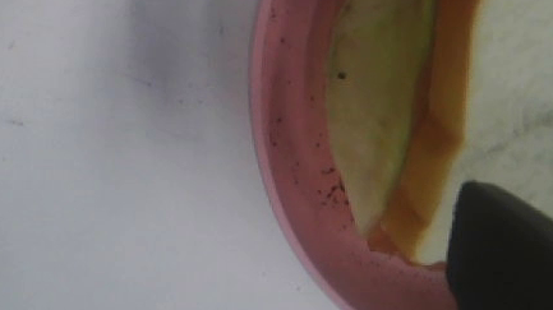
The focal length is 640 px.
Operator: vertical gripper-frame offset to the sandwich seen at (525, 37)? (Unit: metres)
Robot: 0.015 metres up.
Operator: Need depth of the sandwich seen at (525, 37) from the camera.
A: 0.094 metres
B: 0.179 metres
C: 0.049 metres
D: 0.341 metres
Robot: B
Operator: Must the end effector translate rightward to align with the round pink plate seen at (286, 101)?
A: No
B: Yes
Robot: B
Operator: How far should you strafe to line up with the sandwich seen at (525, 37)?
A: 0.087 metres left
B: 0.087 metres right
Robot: B
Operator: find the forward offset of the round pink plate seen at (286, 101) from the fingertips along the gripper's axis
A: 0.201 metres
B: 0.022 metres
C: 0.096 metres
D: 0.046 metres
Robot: C
